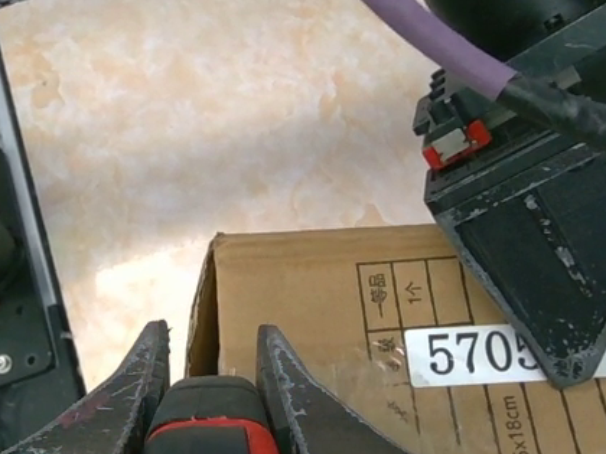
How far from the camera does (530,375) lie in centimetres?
21.1

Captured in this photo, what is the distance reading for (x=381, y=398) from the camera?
0.677ft

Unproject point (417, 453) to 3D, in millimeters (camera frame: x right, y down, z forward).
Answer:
(36, 72, 200)

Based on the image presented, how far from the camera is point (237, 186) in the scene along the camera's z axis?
19.62 inches

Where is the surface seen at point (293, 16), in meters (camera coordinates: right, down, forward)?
(-0.010, -0.186, 0.560)

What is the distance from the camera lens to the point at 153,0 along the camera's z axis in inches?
22.21

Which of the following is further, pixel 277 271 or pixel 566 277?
pixel 277 271

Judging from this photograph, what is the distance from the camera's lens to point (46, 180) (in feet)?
1.627

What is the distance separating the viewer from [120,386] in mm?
98

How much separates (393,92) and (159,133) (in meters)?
0.197

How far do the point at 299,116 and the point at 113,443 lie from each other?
18.25 inches

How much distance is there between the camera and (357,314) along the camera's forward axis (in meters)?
0.218

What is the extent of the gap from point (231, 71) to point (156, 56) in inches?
2.70

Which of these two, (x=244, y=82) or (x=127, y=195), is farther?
(x=244, y=82)

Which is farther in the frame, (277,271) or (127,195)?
(127,195)

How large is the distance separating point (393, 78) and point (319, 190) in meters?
0.121

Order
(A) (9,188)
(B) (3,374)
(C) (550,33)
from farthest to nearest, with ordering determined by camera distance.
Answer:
(A) (9,188) → (B) (3,374) → (C) (550,33)

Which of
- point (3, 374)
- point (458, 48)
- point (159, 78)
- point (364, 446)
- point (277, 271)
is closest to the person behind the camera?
point (364, 446)

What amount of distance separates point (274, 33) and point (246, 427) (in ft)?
1.665

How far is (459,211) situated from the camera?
175mm

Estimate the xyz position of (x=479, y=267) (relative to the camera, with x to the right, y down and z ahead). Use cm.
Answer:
(5.1, 1.2, 18.7)

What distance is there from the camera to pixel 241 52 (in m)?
0.545

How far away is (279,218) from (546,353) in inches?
12.07
